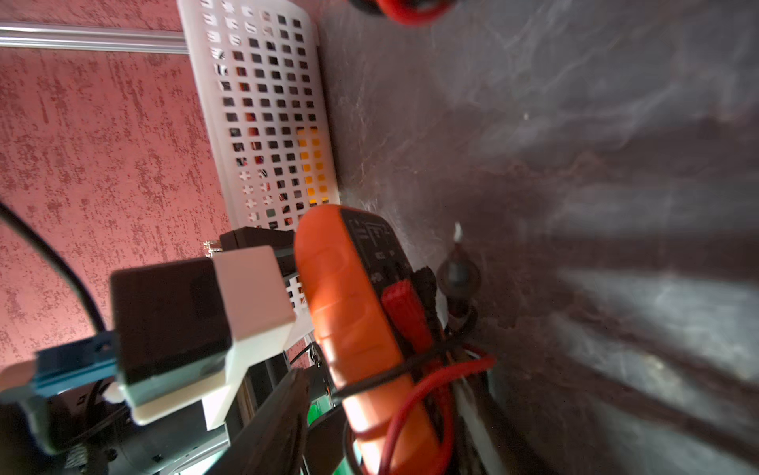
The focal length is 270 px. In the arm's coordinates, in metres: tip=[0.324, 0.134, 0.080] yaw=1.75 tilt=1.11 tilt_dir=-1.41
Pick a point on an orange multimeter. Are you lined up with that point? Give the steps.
Orange multimeter: at (362, 352)
Spot straight below the gripper: (509, 320)
Offset right in the image ≈ 0.005 m, ignoring height (the point only appears left of the landing spot because of the viewpoint)
Offset up in the image ≈ 0.024 m, ignoring height (the point only appears below the landing spot because of the viewpoint)
Image right, in the arm's axes = (cos(yaw), sin(yaw)) = (cos(1.75), sin(1.75)) = (-0.178, 0.984)
Image up, in the arm's axes = (-sin(yaw), cos(yaw)) = (-0.984, -0.178)
Move = offset right × image right + offset up × image up = 0.005 × (-0.178, 0.984) + 0.024 × (-0.984, -0.178) = (-0.025, 0.001) m
Target = tip + move = (0.324, 0.134) + (-0.025, 0.001) = (0.299, 0.135) m
Distance to move = √((-0.025)² + 0.001²) = 0.025 m
Lined up (within 0.02 m)? 0.025 ≥ 0.02, so no
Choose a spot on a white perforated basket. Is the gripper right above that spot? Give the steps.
White perforated basket: at (251, 42)
Spot straight below the gripper: (509, 320)
Offset right in the image ≈ -0.206 m
Offset up in the image ≈ 0.122 m
Image right, in the arm's axes = (cos(yaw), sin(yaw)) = (cos(1.75), sin(1.75)) = (-0.178, 0.984)
Image up, in the arm's axes = (-sin(yaw), cos(yaw)) = (-0.984, -0.178)
Move = offset right × image right + offset up × image up = -0.206 × (-0.178, 0.984) + 0.122 × (-0.984, -0.178) = (-0.083, -0.224) m
Target = tip + move = (0.324, 0.134) + (-0.083, -0.224) = (0.241, -0.090) m
Distance to move = √((-0.083)² + (-0.224)²) = 0.239 m
Lined up (within 0.02 m)? 0.239 ≥ 0.02, so no
